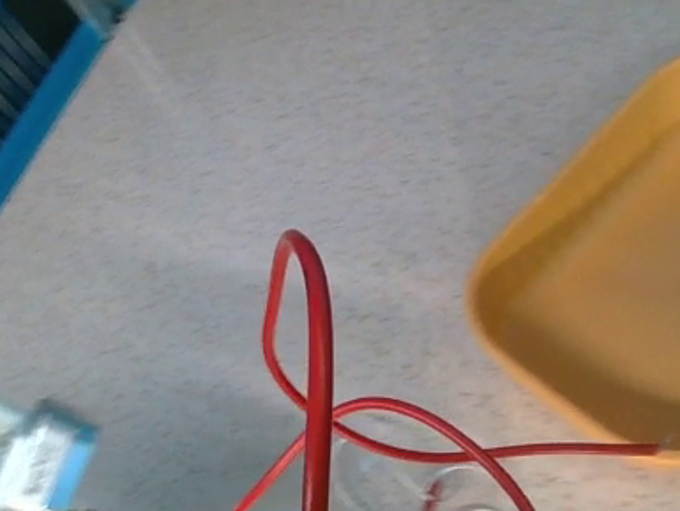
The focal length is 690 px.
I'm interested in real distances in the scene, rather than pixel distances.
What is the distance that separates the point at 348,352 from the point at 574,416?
0.562ft

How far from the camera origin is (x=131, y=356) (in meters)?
0.527

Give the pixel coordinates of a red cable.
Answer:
(317,404)

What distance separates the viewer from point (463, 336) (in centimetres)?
45.0

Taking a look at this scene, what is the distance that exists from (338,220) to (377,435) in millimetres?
174

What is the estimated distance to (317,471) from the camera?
8.8 centimetres

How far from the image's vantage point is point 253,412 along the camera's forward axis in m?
0.468

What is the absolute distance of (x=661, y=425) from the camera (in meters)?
0.381

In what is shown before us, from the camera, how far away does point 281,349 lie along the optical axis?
487 millimetres

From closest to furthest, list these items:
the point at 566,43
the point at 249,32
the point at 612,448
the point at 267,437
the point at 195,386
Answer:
the point at 612,448 < the point at 267,437 < the point at 195,386 < the point at 566,43 < the point at 249,32

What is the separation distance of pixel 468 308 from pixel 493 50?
0.898ft

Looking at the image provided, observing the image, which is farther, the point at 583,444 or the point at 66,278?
the point at 66,278

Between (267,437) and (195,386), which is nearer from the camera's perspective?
(267,437)

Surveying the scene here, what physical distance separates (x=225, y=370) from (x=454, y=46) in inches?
12.75

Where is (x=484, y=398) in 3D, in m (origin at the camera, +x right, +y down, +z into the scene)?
(0.089, 0.088, 0.423)

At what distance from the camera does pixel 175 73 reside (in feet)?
2.274

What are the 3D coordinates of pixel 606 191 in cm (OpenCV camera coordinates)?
(17.0, -4.0, 45.2)

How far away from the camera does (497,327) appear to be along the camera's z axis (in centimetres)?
42.3
